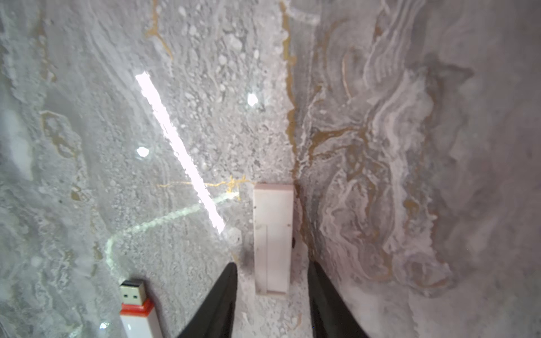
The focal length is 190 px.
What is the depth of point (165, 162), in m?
0.088
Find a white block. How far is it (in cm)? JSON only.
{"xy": [273, 283], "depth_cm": 9.7}
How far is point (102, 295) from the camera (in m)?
0.117
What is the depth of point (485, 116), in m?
0.071
